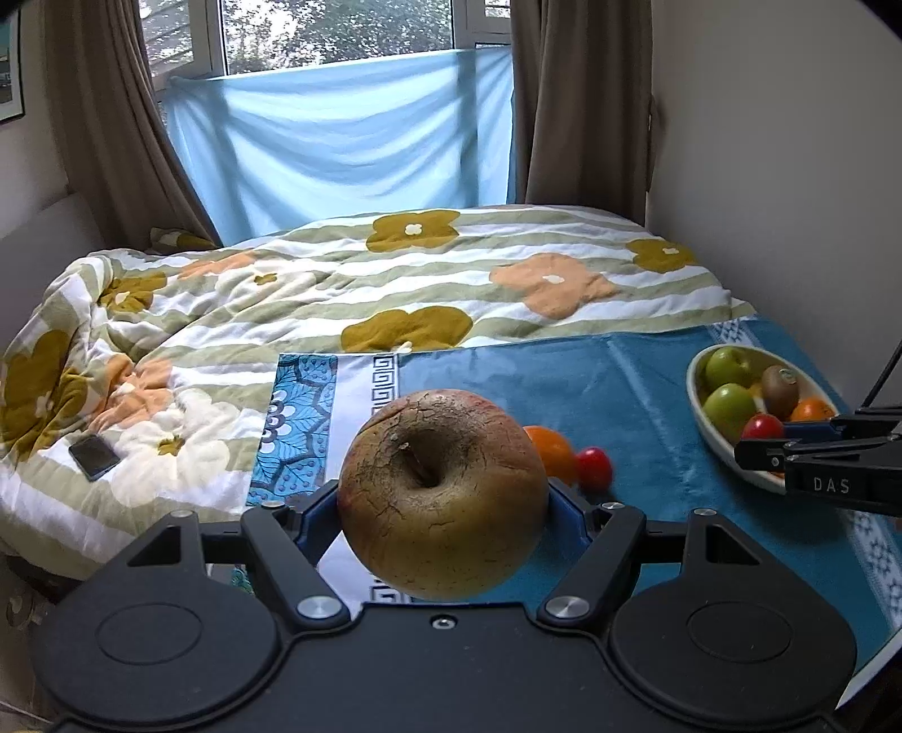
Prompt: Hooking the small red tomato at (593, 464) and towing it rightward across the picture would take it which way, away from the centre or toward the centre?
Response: away from the centre

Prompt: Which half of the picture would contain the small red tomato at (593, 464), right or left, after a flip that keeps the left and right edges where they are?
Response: right

